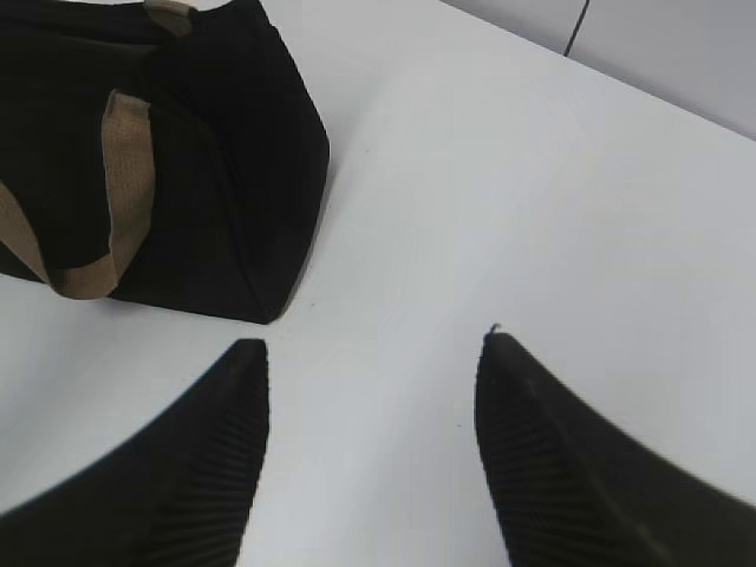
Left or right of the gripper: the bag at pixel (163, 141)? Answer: Left
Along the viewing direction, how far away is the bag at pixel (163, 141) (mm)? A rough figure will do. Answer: 298 millimeters
